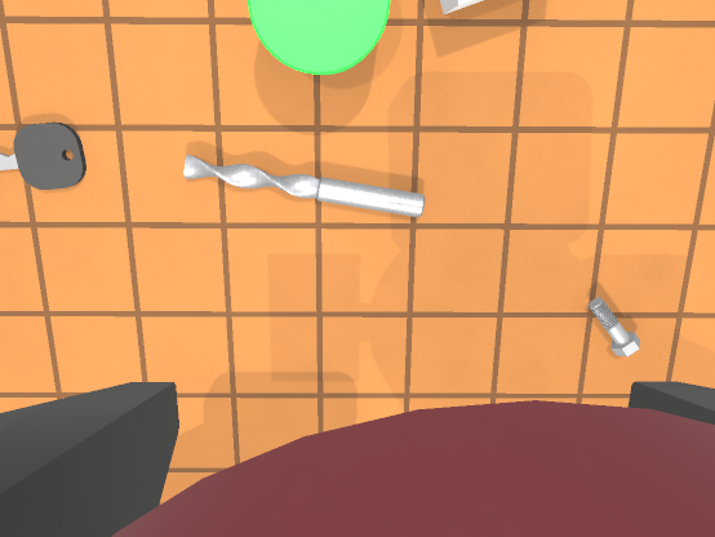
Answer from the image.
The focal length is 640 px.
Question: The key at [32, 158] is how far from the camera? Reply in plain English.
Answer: In camera coordinates, the key at [32, 158] has a depth of 228 mm.

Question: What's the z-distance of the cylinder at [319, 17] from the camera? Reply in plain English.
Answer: The distance from the camera to the cylinder at [319, 17] comes out to 178 mm.

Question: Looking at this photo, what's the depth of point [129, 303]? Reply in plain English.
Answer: As far as I can tell, point [129, 303] is 249 mm from the camera.

